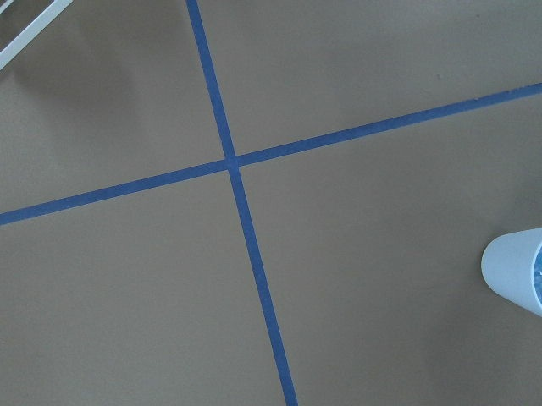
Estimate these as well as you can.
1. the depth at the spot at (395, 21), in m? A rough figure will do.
0.37m
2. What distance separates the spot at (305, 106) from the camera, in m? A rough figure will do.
0.36m
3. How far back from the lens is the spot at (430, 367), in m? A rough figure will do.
0.35m
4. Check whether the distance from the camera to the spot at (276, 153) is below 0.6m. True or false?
True
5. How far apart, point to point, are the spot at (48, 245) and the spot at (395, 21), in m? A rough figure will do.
0.37m
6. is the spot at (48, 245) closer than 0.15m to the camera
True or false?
False
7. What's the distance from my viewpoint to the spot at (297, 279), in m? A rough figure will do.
0.35m
